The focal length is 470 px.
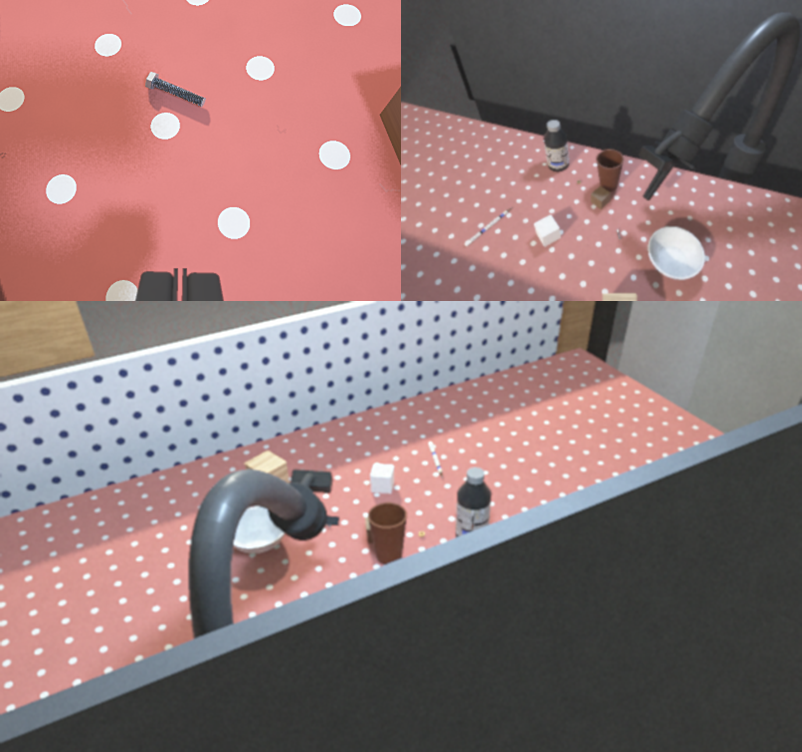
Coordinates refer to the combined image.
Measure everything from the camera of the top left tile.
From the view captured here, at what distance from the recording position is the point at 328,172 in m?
0.171

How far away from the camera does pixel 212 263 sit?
0.526 ft

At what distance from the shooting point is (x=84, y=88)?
0.611ft

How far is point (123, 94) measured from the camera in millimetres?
185

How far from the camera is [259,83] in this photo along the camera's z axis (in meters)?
0.186

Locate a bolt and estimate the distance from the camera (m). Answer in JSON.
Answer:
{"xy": [173, 89], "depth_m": 0.180}

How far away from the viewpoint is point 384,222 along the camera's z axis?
16.5cm

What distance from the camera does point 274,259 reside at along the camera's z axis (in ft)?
0.526

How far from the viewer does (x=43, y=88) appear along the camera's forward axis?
18.7 cm
